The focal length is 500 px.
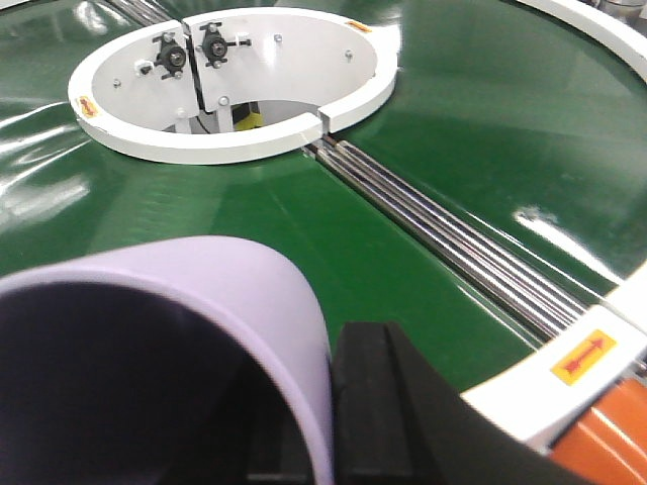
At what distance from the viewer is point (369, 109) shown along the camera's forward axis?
0.888m

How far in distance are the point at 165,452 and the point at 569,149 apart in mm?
840

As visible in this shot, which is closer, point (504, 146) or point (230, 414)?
point (230, 414)

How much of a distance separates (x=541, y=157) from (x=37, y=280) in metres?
0.830

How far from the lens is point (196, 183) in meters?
0.760

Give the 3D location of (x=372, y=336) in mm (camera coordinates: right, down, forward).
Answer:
(11, 25, 108)

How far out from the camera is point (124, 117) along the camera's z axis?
1047 millimetres

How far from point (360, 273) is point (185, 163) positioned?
13.71 inches

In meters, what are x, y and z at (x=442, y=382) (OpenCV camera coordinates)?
(0.022, 0.029, 0.092)

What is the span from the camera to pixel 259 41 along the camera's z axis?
1224 mm

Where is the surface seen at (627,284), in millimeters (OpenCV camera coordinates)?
(337, 67, 554)

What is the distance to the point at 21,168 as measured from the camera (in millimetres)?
795

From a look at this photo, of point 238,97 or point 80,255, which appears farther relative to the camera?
point 238,97

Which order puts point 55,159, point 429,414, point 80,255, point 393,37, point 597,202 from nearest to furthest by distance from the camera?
1. point 429,414
2. point 80,255
3. point 597,202
4. point 55,159
5. point 393,37

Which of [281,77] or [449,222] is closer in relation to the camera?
[449,222]

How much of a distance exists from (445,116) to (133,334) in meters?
0.838

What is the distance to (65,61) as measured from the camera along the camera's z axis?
1.087 metres

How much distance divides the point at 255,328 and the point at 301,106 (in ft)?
4.142

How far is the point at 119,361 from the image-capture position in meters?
0.137

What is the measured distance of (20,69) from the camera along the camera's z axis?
105.9 centimetres

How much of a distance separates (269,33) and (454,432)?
125.1 cm

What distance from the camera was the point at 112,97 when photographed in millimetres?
1017

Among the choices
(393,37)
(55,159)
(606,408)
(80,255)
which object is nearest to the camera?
(606,408)
